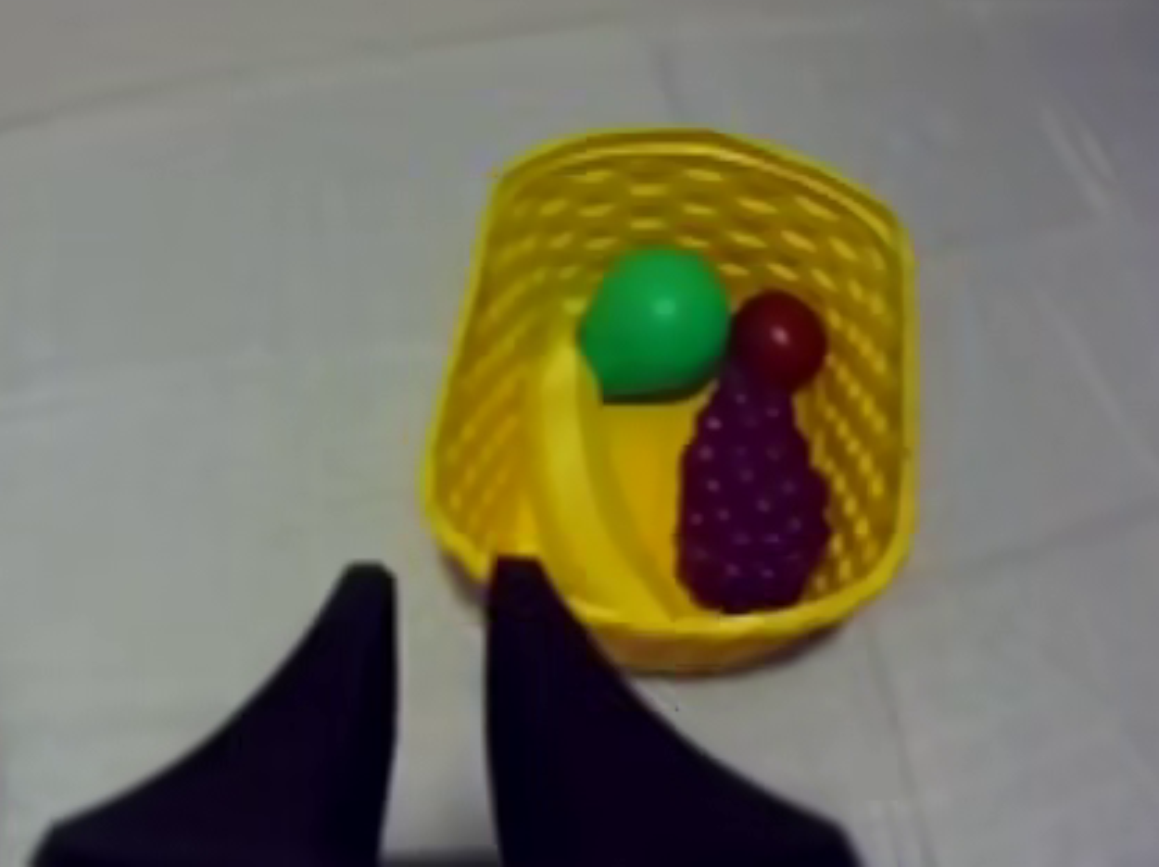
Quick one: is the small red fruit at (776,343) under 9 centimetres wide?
yes
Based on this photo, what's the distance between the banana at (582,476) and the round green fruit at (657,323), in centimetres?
Roughly 7.5 centimetres.
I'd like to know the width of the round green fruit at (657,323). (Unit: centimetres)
Something like 6.7 centimetres.
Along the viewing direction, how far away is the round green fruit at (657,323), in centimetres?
I'd say 46.6 centimetres.
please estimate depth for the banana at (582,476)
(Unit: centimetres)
It's 44.8 centimetres away.
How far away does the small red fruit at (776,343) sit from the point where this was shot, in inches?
The small red fruit at (776,343) sits about 18.4 inches away.
